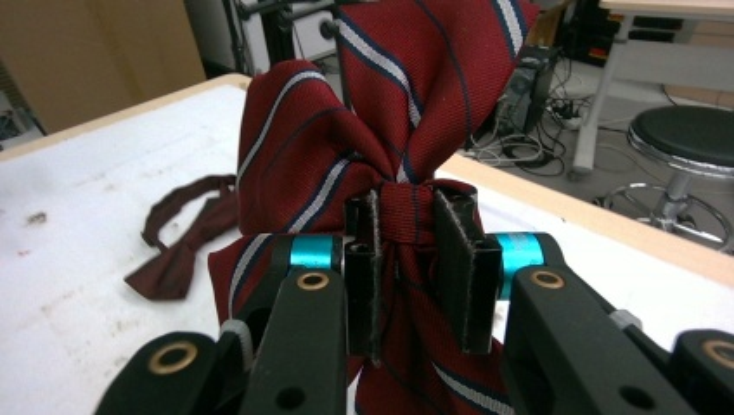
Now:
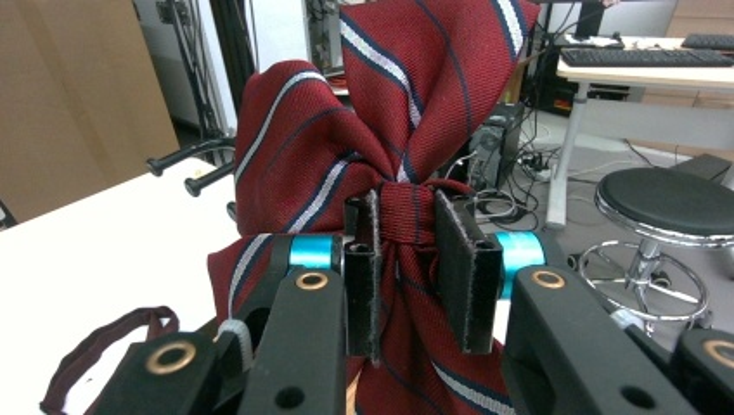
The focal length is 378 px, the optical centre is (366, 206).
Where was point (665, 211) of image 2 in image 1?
[701, 145]
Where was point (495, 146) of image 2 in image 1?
[526, 89]
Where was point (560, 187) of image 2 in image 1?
[589, 134]
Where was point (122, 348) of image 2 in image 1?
[198, 206]
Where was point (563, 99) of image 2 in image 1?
[600, 47]
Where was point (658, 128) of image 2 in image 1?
[703, 72]
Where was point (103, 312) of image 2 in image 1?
[176, 181]
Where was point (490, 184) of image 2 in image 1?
[518, 128]
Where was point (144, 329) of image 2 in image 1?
[215, 193]
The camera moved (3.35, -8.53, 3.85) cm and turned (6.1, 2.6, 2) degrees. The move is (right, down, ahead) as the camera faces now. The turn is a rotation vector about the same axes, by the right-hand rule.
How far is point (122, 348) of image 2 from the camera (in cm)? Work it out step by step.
Match in image 1: (198, 206)
Lens distortion: small
Without the rotation = (198, 206) rotated by (-6.1, -2.6, -2) degrees = (177, 253)
Shift in y = 253 - 348 = -95 px
Pixels from centre = 253 - 206 = 47 px
Depth = (focal length · move down - pixels from centre · move ahead) / shift = (378 · (-8.53) - 47 · 3.85) / (-95) = (-3224.34 - 180.95) / (-95) = -3405.29 / (-95) = 35.8 cm
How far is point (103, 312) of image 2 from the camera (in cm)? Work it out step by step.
Match in image 1: (176, 181)
Lens distortion: small
Without the rotation = (176, 181) rotated by (-6.1, -2.6, -2) degrees = (154, 228)
Shift in y = 228 - 312 = -84 px
Pixels from centre = 228 - 206 = 22 px
Depth = (focal length · move down - pixels from centre · move ahead) / shift = (378 · (-8.53) - 22 · 3.85) / (-84) = (-3224.34 - 84.7) / (-84) = -3309.04 / (-84) = 39.4 cm
